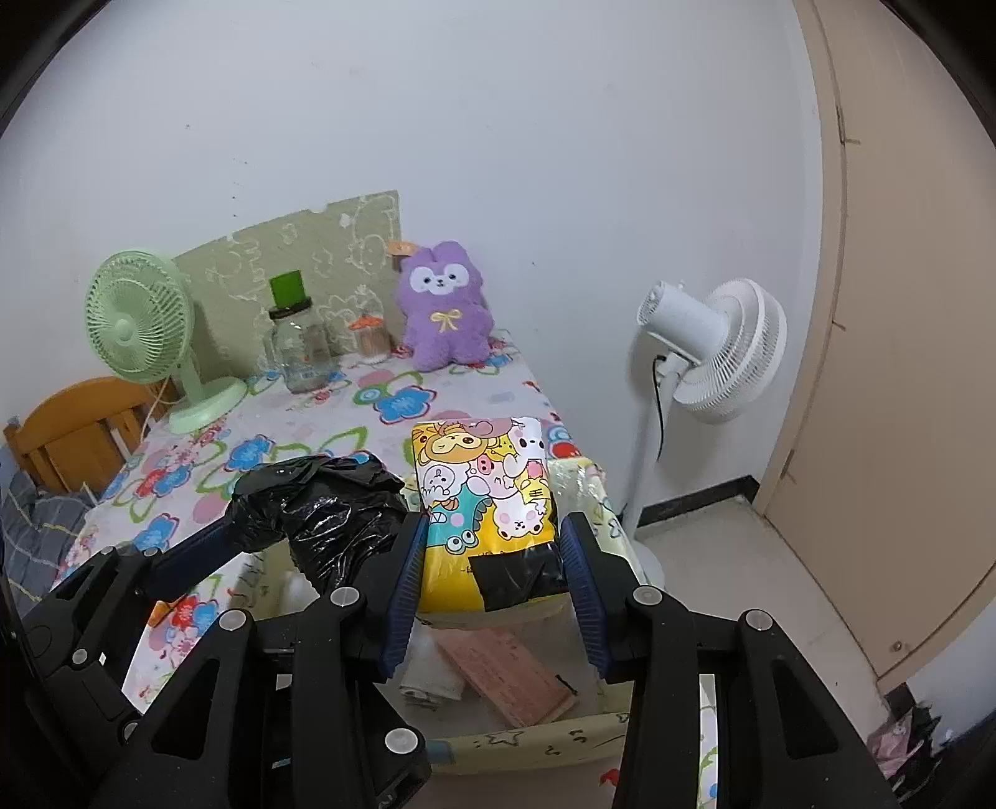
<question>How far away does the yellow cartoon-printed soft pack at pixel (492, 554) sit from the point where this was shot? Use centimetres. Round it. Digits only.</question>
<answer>11</answer>
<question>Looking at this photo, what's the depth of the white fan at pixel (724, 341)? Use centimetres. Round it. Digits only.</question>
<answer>57</answer>
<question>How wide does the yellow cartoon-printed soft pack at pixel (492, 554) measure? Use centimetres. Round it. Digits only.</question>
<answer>4</answer>
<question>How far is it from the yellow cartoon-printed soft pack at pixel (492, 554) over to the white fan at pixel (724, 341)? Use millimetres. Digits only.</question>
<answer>636</answer>
